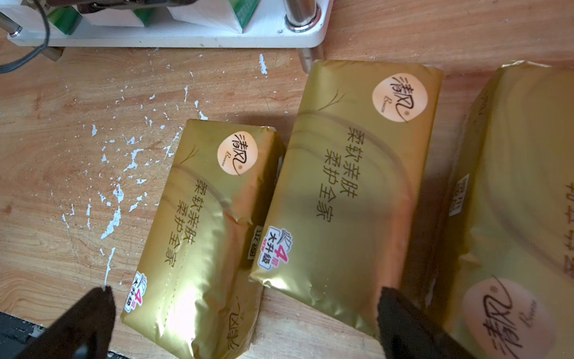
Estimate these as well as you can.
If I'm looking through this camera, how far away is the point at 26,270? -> 0.310m, roughly.
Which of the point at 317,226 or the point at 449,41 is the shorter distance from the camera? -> Going with the point at 317,226.
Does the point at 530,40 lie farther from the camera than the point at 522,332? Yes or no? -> yes
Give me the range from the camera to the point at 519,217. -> Estimated at 0.151m.
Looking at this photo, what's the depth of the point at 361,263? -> It's 0.161m away.
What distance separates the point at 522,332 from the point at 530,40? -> Somewhere around 0.219m.
